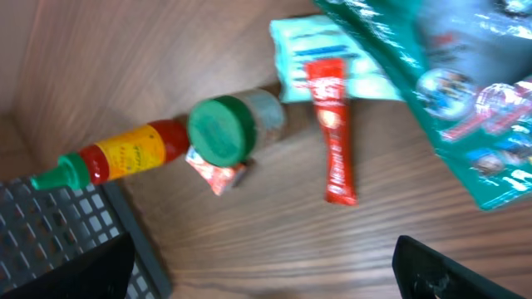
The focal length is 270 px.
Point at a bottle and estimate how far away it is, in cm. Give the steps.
Position in the image: (137, 150)
Edge pixels: (102, 140), (117, 178)
Span in the image = sqrt((117 - 102)^2 + (178 - 140)^2) = 41 px
Real span ≈ 4.7 cm
Depth = focal length * real span / span in the image = 270 * 4.7 / 41 = 31.0 cm
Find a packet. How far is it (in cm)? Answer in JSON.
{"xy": [311, 40], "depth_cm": 23.0}
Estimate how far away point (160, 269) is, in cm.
55.9
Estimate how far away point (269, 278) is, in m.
0.394
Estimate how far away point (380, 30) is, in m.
0.187
